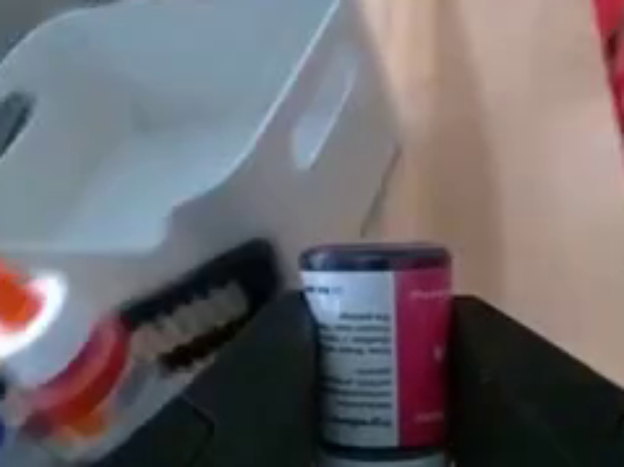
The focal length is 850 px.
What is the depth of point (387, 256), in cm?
9.5
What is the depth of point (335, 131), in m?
0.32
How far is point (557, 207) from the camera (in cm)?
30.8
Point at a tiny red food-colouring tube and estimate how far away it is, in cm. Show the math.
Location: (377, 285)
Edges: (375, 243), (375, 450)
Apparent span = 450 − 243 = 207 px
Physical span ≈ 2.3 cm
Distance from the camera = focal length × physical span ÷ apparent span = 850 × 2.3 ÷ 207 = 9.4 cm
